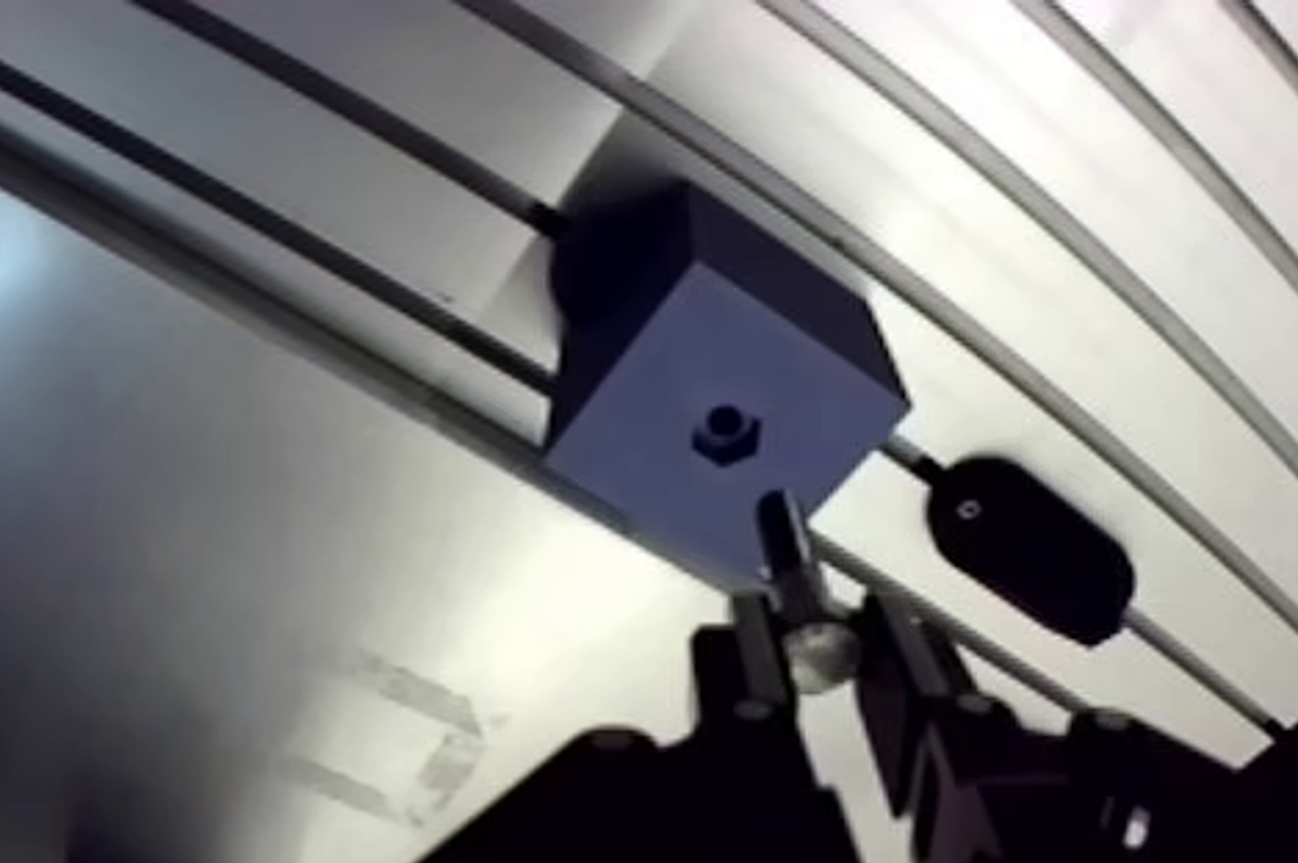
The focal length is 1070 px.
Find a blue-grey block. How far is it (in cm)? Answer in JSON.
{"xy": [709, 322], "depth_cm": 27.1}
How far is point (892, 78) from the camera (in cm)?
30.2
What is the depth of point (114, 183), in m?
0.317
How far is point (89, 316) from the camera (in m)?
0.333
